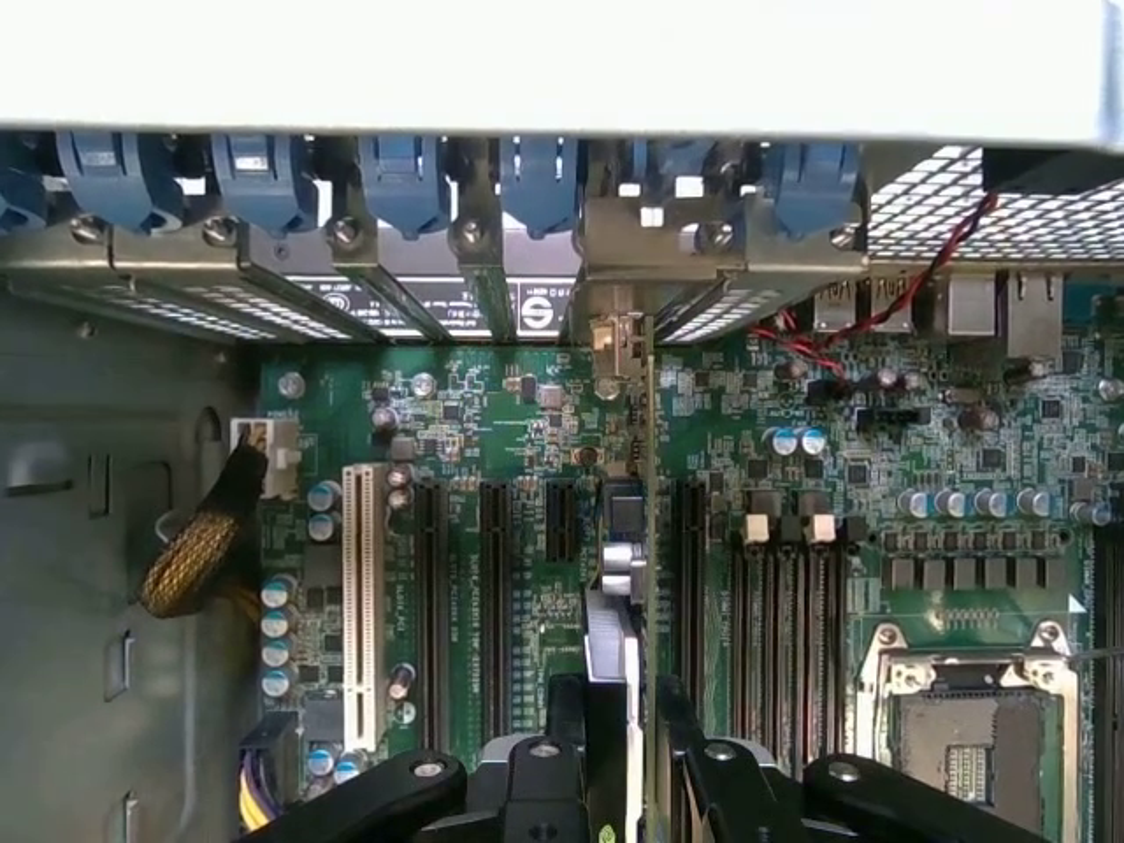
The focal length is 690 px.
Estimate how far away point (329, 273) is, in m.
0.122
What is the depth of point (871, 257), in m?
0.191
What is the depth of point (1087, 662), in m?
0.230
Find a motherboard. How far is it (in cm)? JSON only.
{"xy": [875, 552], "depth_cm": 22.7}
